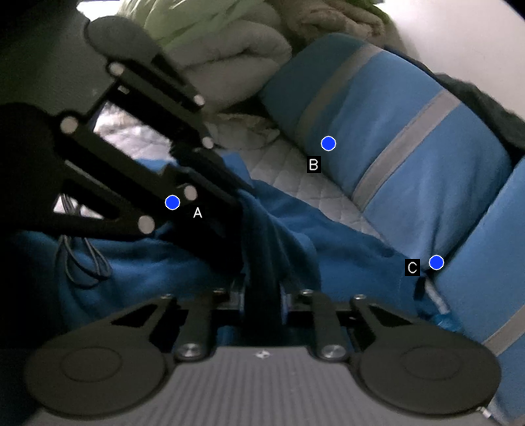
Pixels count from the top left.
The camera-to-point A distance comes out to 9.3 cm.
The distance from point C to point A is 39.5 cm.
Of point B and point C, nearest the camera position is point C.
